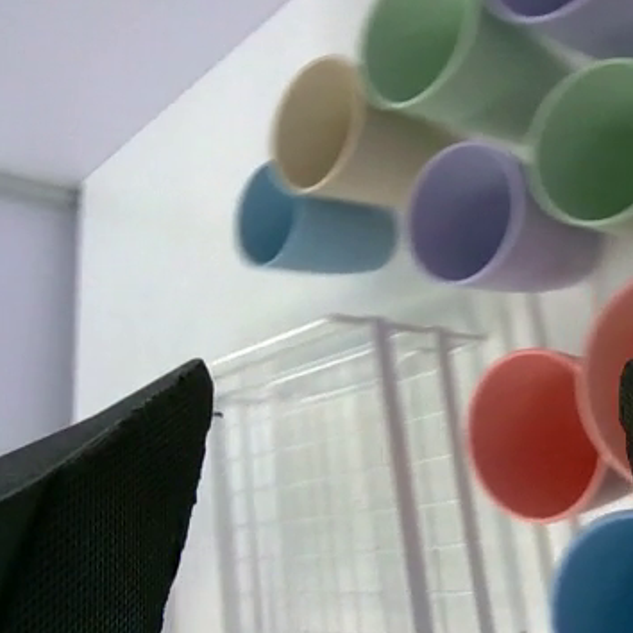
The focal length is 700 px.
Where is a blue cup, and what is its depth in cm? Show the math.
Position in the image: (351, 238)
Edge pixels: (237, 206), (384, 263)
Apparent size = sqrt((384 - 237)^2 + (263 - 206)^2) = 158 px
True size: about 11.8 cm
Distance from the camera = focal length * true size / apparent size = 700 * 11.8 / 158 = 52.3 cm
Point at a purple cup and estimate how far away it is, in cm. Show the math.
Position in the image: (480, 231)
Edge pixels: (423, 171), (551, 288)
Apparent size = sqrt((551 - 423)^2 + (288 - 171)^2) = 173 px
True size: about 9.9 cm
Distance from the camera = focal length * true size / apparent size = 700 * 9.9 / 173 = 40.1 cm
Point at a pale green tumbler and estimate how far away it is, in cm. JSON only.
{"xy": [630, 160], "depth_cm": 39.1}
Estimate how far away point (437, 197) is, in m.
0.403
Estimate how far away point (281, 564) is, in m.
0.590
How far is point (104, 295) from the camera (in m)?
0.910
